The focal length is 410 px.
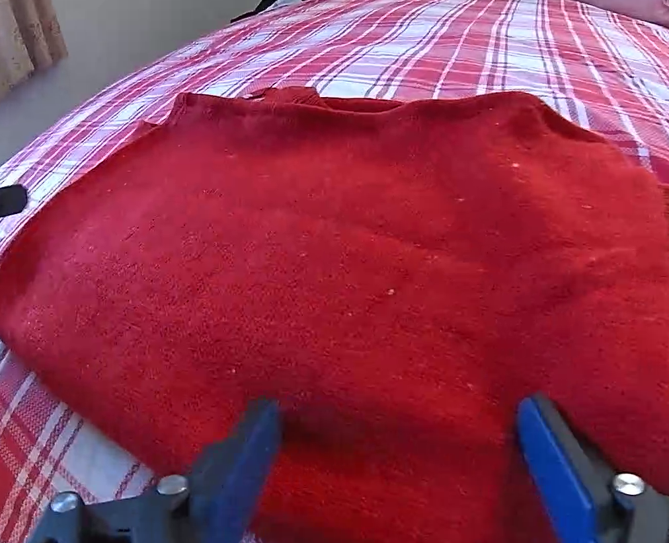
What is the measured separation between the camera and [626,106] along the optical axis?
0.28 meters

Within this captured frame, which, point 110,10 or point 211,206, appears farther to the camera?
point 110,10

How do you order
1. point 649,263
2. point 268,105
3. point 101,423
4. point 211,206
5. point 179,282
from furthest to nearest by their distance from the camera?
point 268,105
point 211,206
point 179,282
point 101,423
point 649,263

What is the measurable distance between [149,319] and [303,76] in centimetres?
33.0

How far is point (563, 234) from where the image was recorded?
0.14m

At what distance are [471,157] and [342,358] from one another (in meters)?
0.13

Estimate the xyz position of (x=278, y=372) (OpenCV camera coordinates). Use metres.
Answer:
(-0.020, 0.035, 0.138)

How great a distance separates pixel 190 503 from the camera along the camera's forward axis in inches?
2.69

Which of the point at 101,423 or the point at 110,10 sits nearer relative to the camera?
the point at 101,423

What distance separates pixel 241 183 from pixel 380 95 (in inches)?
6.68

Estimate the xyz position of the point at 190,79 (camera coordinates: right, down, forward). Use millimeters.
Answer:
(-221, -282, 527)

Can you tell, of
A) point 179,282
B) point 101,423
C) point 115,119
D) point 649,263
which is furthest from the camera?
point 115,119

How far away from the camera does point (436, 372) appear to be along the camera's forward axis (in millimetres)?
127

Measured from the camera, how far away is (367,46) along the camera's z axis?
0.48m

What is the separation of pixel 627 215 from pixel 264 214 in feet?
0.58

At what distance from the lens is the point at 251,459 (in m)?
0.09

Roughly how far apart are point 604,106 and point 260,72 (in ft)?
1.25

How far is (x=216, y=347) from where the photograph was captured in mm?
152

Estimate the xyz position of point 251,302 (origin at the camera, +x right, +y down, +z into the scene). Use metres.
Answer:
(-0.034, 0.013, 0.164)

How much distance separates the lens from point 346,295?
15.8cm

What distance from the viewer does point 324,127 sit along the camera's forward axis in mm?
250

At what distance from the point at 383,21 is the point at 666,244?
662mm

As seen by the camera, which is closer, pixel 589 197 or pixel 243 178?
pixel 589 197
